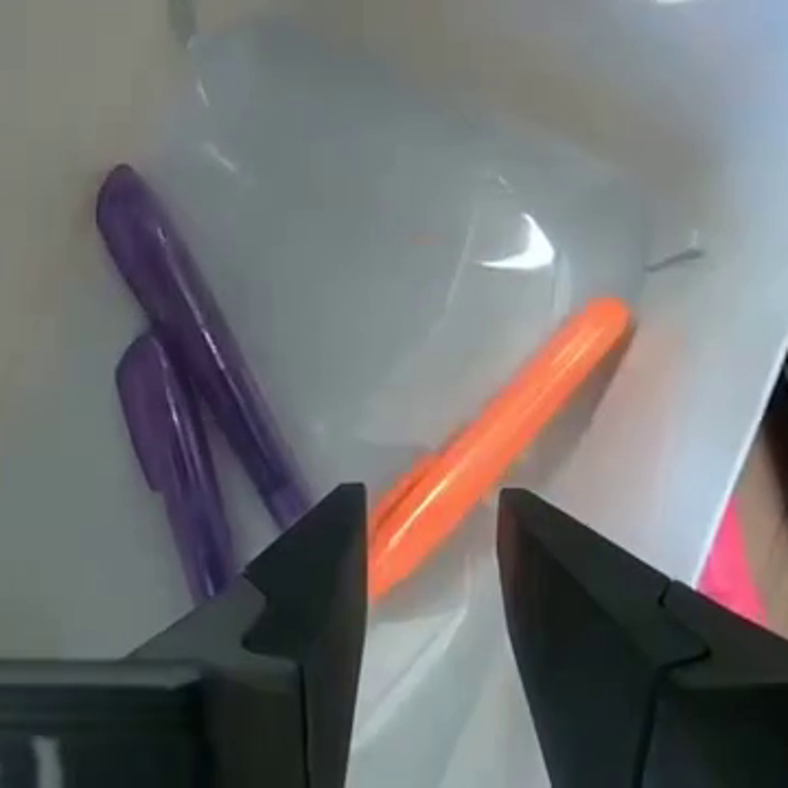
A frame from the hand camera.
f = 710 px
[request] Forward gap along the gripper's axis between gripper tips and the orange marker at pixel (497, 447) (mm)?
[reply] 46 mm.
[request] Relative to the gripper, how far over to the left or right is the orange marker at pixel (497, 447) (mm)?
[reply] 15 mm to the right.
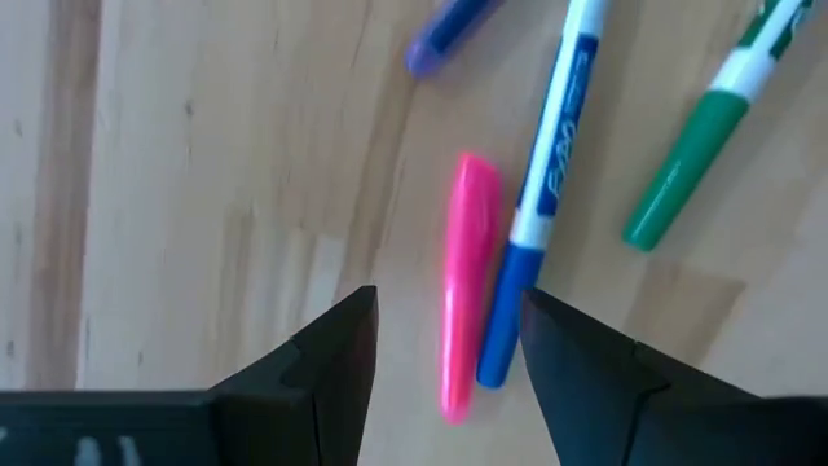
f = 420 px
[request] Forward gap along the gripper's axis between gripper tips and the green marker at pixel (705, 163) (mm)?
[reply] 20 mm.
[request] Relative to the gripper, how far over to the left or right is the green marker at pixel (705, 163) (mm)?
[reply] 71 mm to the right.
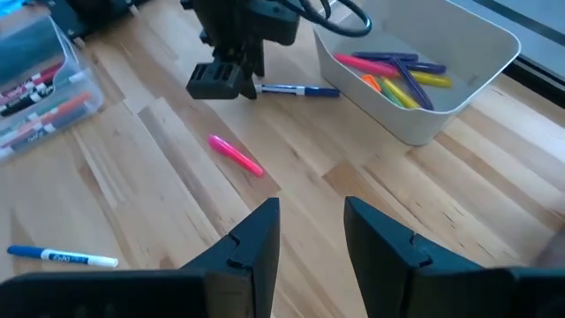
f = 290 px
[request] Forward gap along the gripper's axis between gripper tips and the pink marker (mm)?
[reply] 238 mm.
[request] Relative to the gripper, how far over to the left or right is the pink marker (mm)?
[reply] 76 mm to the left.
